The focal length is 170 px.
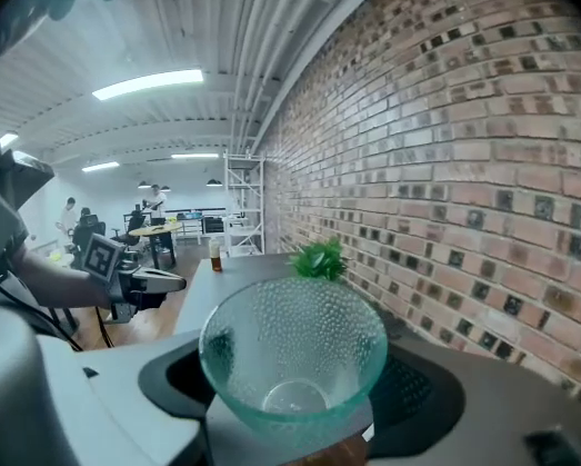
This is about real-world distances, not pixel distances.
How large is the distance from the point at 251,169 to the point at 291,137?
6.428ft

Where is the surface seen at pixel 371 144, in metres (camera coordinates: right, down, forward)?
(0.342, -0.385, 0.640)

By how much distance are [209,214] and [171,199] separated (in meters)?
1.220

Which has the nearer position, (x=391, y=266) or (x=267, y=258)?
(x=391, y=266)

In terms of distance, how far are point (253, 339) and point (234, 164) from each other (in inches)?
121.94

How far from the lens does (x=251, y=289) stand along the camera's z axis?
0.275 feet

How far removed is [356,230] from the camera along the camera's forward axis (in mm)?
772

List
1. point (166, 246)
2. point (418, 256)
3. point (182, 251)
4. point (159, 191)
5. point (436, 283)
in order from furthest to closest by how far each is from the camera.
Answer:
point (159, 191) → point (182, 251) → point (166, 246) → point (418, 256) → point (436, 283)

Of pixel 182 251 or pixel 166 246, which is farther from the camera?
pixel 182 251

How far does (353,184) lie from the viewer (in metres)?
0.772

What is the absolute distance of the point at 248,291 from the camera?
83mm

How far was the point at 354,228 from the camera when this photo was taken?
78.1cm

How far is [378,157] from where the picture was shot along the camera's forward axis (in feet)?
2.025

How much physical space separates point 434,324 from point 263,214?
2688 mm

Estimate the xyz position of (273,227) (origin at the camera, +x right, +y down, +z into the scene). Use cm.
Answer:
(-22.5, -7.7, 226.6)

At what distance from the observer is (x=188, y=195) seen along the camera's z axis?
14.692 ft

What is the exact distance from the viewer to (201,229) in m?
4.874

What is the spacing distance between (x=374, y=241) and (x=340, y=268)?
0.237 m

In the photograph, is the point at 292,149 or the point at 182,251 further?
the point at 182,251

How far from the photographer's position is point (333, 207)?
3.098 feet

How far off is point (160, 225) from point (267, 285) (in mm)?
3960

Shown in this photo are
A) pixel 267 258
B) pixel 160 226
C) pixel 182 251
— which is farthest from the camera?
pixel 182 251

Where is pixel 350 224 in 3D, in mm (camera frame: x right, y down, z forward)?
(299, -47, 813)
